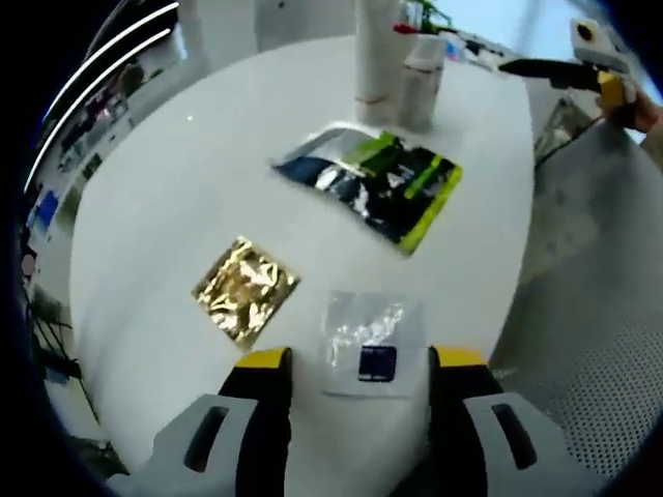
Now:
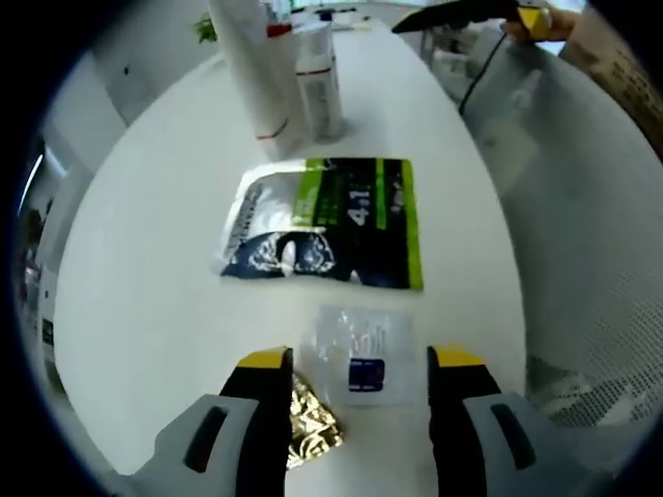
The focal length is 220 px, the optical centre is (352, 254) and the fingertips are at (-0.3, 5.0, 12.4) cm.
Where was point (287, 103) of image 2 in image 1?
[389, 85]
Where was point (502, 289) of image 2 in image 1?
[491, 299]
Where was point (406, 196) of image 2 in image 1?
[443, 190]
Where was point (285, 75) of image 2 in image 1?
[395, 62]
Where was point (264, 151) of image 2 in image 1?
[356, 111]
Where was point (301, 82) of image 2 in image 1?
[405, 73]
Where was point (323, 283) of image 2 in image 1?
[339, 206]
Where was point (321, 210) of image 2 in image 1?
[369, 163]
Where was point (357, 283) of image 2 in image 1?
[363, 220]
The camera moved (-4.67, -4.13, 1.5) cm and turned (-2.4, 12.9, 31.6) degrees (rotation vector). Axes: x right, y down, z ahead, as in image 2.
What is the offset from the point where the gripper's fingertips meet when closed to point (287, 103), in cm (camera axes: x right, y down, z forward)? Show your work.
Match in image 1: (389, 85)
Lens distortion: too large to triangulate
Depth by eye ≈ 15.6 cm
Right of the camera ≈ -5.8 cm
Down from the camera ≈ -13.6 cm
From the fingertips = (right, down, depth) - fingertips = (-5.8, -13.6, 15.6) - (-0.3, 5.0, 12.4) = (-5.5, -18.6, 3.2) cm
Would closing now pinch that exact spot? no
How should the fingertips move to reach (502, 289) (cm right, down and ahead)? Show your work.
Match in image 1: (491, 299)
Lens distortion: too large to triangulate
Depth by eye ≈ 13.8 cm
Right of the camera ≈ 11.5 cm
Down from the camera ≈ 2.7 cm
From the fingertips = (right, down, depth) - fingertips = (11.5, 2.7, 13.8) - (-0.3, 5.0, 12.4) = (11.8, -2.3, 1.4) cm
Would closing now pinch that exact spot? no
